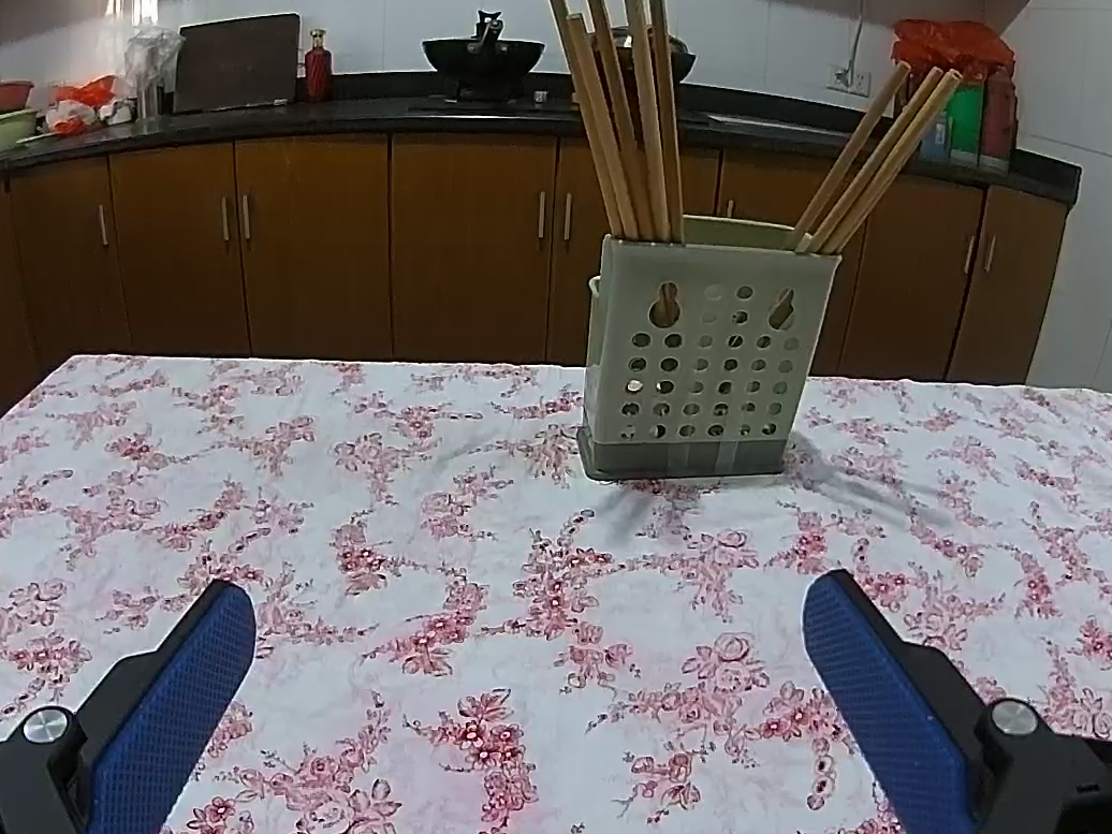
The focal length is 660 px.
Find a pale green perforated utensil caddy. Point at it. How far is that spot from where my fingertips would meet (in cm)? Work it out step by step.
Where the fingertips would meet: at (528, 563), depth ≈ 13.1 cm
Pale green perforated utensil caddy: at (702, 340), depth ≈ 35.3 cm
Ahead = object depth − fingertip depth = 35.3 − 13.1 = 22.2 cm
Right of the fingertips ≈ 9.4 cm
Down from the fingertips ≈ -6.2 cm
Total distance = √(ahead² + right² + down²) = √(22.2² + 9.4² + (-6.2)²) = 24.9 cm
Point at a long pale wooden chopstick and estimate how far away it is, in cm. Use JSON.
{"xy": [898, 157], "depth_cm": 28.8}
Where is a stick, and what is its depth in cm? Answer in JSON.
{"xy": [630, 157], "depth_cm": 29.0}
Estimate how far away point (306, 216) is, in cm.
145.8
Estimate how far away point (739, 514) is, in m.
0.360
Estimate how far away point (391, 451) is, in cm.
40.3
